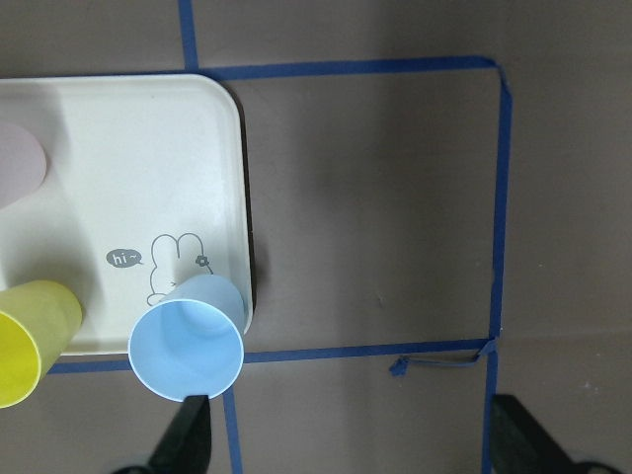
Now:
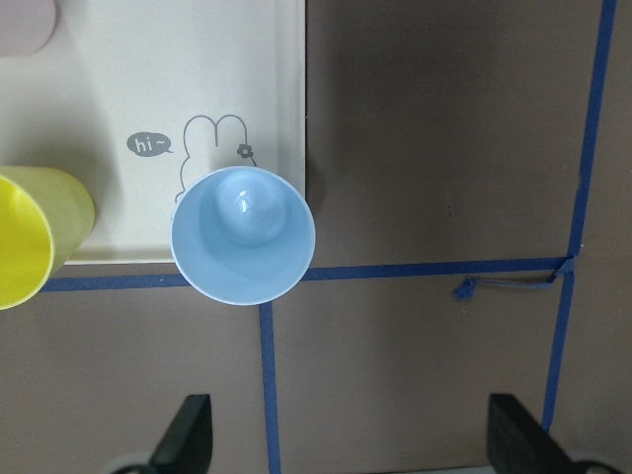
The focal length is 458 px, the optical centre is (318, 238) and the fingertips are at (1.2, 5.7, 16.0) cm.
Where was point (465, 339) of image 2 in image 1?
[403, 409]
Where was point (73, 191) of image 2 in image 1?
[61, 301]
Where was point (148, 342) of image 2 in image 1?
[130, 415]
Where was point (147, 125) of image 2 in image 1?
[122, 244]
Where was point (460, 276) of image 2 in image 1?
[394, 356]
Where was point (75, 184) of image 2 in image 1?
[65, 292]
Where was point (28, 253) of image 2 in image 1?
[25, 354]
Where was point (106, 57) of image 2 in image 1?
[87, 193]
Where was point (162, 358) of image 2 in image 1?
[142, 428]
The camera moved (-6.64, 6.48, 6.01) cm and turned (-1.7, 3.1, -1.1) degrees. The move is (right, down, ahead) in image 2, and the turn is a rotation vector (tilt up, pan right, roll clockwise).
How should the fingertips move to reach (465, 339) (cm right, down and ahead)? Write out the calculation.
Same point in image 1: (403, 409)
Lens distortion: small
With the camera's turn undone = (403, 409) rotated by (1.7, -3.1, 1.1) degrees = (374, 394)
Parallax in x = 374 - 465 = -91 px
Pixels from centre = 374 - 318 = 56 px
Depth = (focal length × move right - pixels from centre × move ahead) / parallax = (458 × (-6.64) - 56 × 6.01) / (-91) = (-3041.12 - 336.56) / (-91) = -3377.68 / (-91) = 37.1 cm
Right of the camera = (x - centre x) × depth / focal length = (465 - 318) × 37.1 / 458 = 11.9 cm
Down from the camera = (y - centre y) × depth / focal length = (339 - 238) × 37.1 / 458 = 8.2 cm
From the fingertips = (right, down, depth) - fingertips = (11.9, 8.2, 37.1) - (1.2, 5.7, 16.0) = (10.7, 2.5, 21.1) cm
Would the fingertips close on that exact spot? no
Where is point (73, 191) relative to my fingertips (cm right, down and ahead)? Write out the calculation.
Same point in image 1: (61, 301)
Lens distortion: small
With the camera's turn undone = (61, 301) rotated by (1.7, -3.1, 1.1) degrees = (27, 284)
Parallax in y = 284 - 191 = 93 px
Pixels from centre = 284 - 238 = 46 px
Depth = (focal length × move down - pixels from centre × move ahead) / parallax = (458 × 6.48 - 46 × 6.01) / 93 = (2967.84 - 276.46) / 93 = 2691.38 / 93 = 28.9 cm
Right of the camera = (x - centre x) × depth / focal length = (73 - 318) × 28.9 / 458 = -15.5 cm
Down from the camera = (y - centre y) × depth / focal length = (191 - 238) × 28.9 / 458 = -3.0 cm
From the fingertips = (right, down, depth) - fingertips = (-15.5, -3.0, 28.9) - (1.2, 5.7, 16.0) = (-16.7, -8.7, 12.9) cm
Would the fingertips close on that exact spot? no
